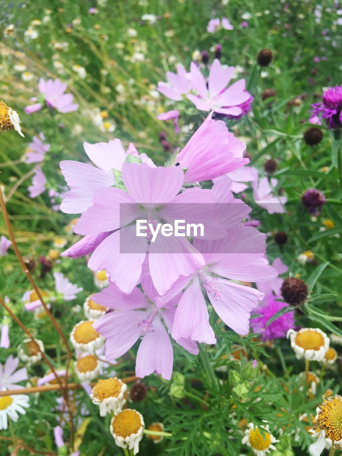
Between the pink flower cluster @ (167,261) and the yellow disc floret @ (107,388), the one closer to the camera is the pink flower cluster.
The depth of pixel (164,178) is 16 cm.
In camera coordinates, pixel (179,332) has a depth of 17 cm.
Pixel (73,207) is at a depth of 18 cm.
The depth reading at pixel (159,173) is 15 cm.
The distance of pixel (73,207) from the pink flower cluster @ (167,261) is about 4 cm.
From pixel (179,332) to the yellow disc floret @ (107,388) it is 9 cm.
